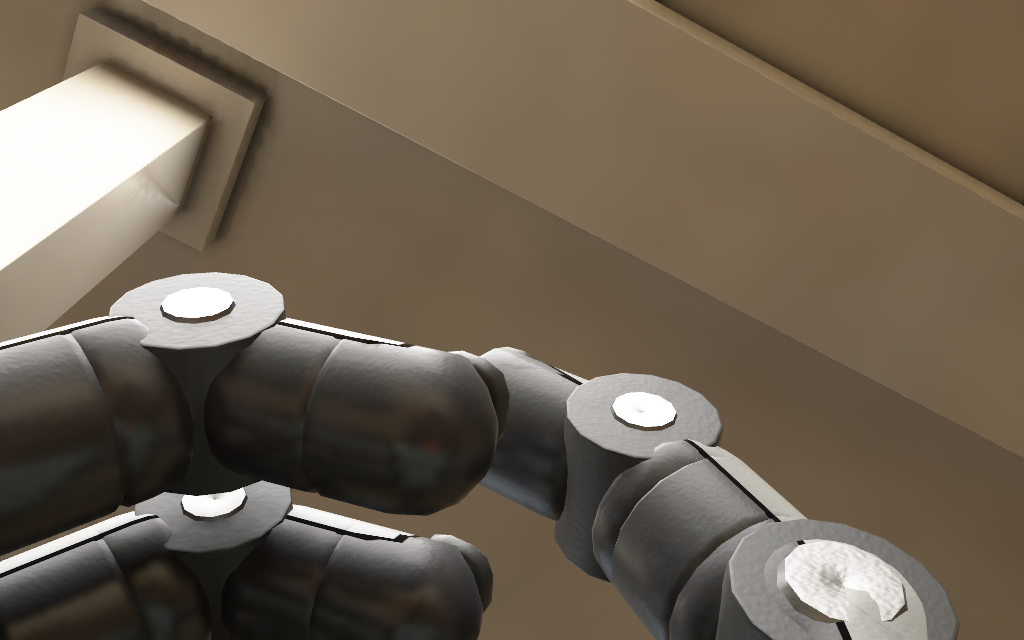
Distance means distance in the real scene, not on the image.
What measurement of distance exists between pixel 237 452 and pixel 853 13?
1.323 meters

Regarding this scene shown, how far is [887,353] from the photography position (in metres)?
1.367

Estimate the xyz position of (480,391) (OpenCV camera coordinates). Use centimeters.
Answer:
(-0.3, 0.6, 8.5)

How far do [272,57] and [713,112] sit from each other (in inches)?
23.31

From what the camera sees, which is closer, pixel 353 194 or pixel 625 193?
pixel 625 193

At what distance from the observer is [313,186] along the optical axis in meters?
1.467

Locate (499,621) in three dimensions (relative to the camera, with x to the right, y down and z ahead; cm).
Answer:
(-2.5, 59.4, 186.5)

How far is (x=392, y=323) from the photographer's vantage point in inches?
61.71

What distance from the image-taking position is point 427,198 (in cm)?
145.2

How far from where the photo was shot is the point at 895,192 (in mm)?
1253

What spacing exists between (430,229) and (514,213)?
0.136m

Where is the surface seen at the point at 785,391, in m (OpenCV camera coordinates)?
(0.443, 0.116, 1.534)

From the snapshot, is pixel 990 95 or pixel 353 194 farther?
pixel 353 194

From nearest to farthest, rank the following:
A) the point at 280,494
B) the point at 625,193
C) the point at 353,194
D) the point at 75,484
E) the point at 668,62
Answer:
the point at 75,484, the point at 280,494, the point at 668,62, the point at 625,193, the point at 353,194

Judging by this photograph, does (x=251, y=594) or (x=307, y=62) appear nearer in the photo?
(x=251, y=594)

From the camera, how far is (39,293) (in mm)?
1057

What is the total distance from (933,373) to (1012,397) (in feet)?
0.397

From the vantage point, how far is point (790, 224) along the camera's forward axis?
1293 millimetres

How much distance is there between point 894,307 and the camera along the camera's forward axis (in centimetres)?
133.2

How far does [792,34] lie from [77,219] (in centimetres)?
92.8

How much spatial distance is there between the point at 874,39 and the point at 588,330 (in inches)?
23.37

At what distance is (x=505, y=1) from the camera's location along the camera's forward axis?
120.0 centimetres

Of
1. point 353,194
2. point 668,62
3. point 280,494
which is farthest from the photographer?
point 353,194
